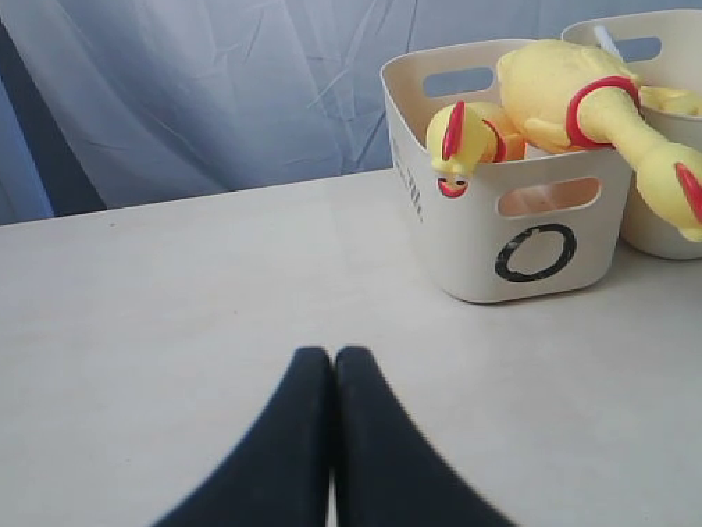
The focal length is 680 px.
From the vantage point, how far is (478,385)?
52.3 centimetres

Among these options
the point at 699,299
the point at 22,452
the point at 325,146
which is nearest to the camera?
the point at 22,452

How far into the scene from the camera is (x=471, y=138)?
16.17 inches

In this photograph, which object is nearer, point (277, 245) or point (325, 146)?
point (277, 245)

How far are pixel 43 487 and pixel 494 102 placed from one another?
53.9cm

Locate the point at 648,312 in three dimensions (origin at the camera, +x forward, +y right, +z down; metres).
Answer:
(0.570, 0.240, 0.038)

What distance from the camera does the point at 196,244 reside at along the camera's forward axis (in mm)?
701

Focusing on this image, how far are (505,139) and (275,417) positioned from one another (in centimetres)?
49.2

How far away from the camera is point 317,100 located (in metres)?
0.90

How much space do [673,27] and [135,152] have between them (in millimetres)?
730

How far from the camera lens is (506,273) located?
1.837ft

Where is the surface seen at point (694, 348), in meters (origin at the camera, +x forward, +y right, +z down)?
(0.537, 0.258, 0.063)

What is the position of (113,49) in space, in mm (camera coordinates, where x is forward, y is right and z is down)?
(877, -313, -282)

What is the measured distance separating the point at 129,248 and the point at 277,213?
0.516 ft

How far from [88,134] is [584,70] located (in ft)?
2.49

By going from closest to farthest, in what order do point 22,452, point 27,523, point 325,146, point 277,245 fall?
1. point 27,523
2. point 22,452
3. point 277,245
4. point 325,146

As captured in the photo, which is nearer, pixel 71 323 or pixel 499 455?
pixel 499 455

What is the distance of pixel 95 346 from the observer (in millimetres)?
589

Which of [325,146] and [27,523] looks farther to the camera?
[325,146]

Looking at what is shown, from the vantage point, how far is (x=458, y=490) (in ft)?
0.25

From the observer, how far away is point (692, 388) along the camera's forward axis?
507mm

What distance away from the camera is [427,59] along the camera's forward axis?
68.3cm

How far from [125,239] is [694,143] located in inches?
21.23
